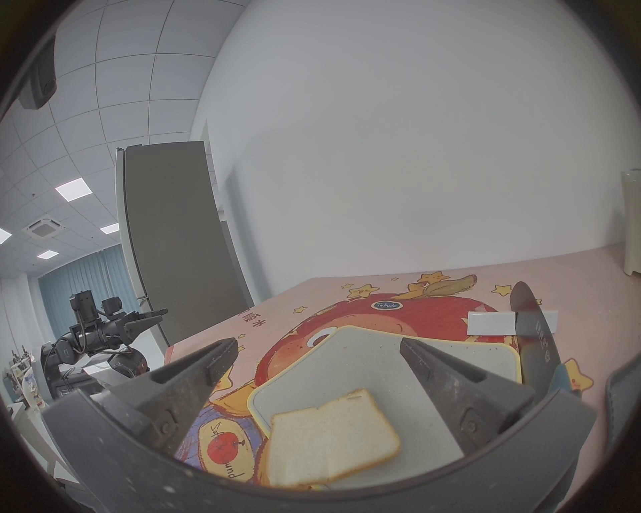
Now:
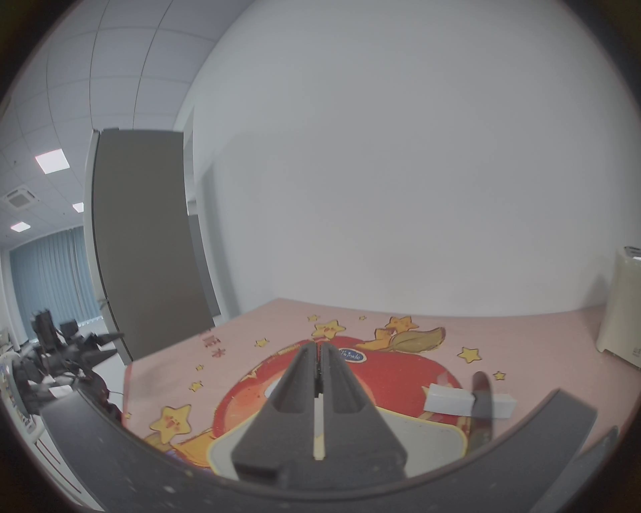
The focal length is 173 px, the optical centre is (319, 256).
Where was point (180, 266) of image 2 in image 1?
[215, 260]
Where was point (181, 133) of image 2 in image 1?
[201, 142]
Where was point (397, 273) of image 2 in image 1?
[422, 230]
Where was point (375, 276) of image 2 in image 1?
[402, 237]
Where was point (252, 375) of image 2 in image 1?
[293, 332]
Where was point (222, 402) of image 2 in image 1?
[265, 357]
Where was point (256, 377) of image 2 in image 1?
[297, 333]
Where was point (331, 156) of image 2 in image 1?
[345, 136]
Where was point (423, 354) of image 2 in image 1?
[458, 295]
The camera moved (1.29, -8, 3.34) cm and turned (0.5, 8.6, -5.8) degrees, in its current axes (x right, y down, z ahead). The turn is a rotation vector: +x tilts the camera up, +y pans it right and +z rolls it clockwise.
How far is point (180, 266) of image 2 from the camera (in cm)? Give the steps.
Same point in image 1: (215, 260)
Lens distortion: too large to triangulate
Depth by eye ≈ 69.1 cm
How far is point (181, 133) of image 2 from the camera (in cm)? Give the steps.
Same point in image 1: (201, 142)
Lens distortion: too large to triangulate
Depth by eye ≈ 64.2 cm
